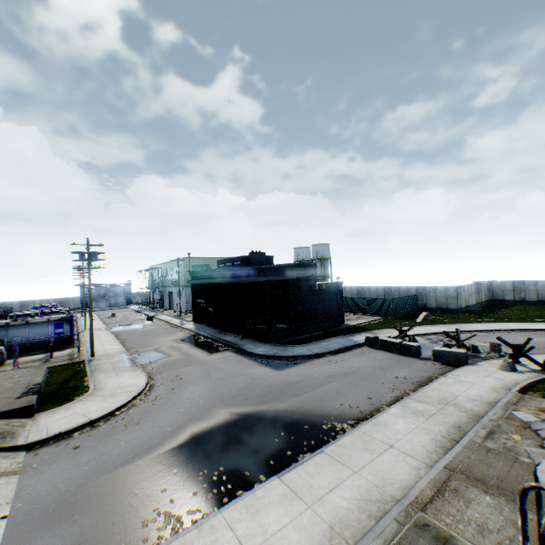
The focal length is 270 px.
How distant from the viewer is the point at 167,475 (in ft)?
28.4

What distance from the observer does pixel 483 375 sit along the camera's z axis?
14.6 m

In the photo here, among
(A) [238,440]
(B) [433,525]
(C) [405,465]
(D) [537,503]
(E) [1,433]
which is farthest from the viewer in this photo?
(E) [1,433]

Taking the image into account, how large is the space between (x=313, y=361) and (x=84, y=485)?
1380 cm

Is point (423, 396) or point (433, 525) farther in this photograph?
point (423, 396)

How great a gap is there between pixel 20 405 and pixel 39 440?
335cm

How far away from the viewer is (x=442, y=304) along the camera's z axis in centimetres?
3509

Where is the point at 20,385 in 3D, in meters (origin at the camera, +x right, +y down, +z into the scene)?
(-14.40, 6.43, 15.54)

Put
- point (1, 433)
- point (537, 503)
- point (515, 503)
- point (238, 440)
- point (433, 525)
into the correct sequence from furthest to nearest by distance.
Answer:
1. point (1, 433)
2. point (238, 440)
3. point (515, 503)
4. point (433, 525)
5. point (537, 503)

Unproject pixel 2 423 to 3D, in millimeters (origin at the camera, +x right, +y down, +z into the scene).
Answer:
(-11606, 6509, 11734)

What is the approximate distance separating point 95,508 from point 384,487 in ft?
26.2

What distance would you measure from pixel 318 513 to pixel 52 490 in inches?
316

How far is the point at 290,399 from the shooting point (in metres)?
13.5

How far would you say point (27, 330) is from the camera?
1025 inches

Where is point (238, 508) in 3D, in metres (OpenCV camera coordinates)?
(-0.89, 6.10, 7.04)

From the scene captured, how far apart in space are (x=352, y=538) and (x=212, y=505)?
3.69 meters

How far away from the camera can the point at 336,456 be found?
8.81 metres

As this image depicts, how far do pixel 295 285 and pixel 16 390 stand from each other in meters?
21.2

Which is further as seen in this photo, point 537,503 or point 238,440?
point 238,440

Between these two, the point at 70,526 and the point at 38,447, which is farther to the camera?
the point at 38,447

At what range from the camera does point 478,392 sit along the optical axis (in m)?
12.7

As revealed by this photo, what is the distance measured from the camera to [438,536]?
6023mm

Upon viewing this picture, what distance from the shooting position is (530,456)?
27.5ft
